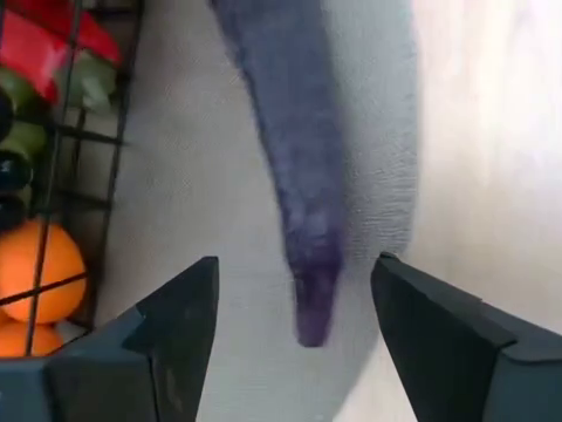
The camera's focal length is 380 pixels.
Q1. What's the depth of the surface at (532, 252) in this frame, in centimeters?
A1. Close to 10.2 cm.

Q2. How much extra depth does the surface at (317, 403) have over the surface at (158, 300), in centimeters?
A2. 5.0 cm, approximately.

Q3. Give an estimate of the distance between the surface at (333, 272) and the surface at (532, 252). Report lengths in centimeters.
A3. Approximately 5.5 cm.

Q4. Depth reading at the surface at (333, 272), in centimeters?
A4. Roughly 12.0 cm.

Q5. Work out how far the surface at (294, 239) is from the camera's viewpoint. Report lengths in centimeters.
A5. Its depth is about 12.3 cm.

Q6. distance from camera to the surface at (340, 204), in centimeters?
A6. 12.0 cm.

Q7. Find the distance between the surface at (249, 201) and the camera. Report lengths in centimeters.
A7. Looks like 13.2 cm.

